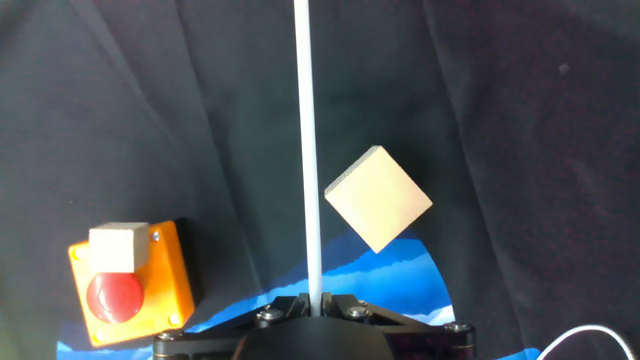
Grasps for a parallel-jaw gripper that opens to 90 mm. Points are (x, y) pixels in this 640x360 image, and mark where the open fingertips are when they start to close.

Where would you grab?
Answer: [[337, 228], [409, 164]]

